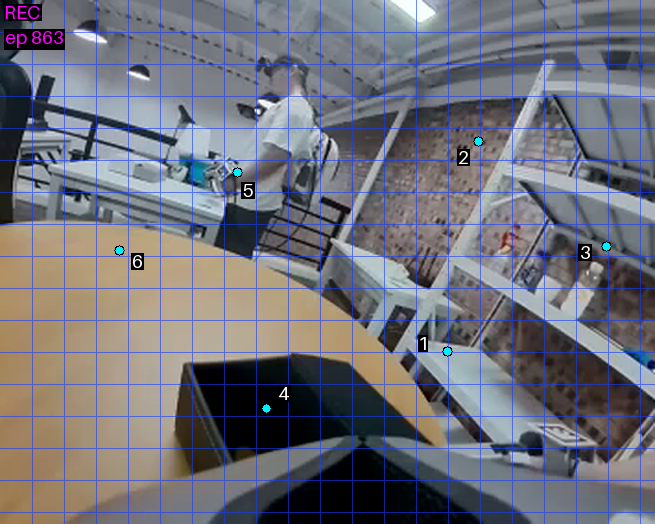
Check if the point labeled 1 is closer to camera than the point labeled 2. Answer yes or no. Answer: yes
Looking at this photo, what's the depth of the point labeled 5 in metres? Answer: roughly 1.266 m
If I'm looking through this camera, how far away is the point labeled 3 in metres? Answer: roughly 0.939 m
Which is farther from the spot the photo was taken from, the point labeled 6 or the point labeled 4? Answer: the point labeled 6
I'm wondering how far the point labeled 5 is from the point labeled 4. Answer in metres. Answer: roughly 1.215 m
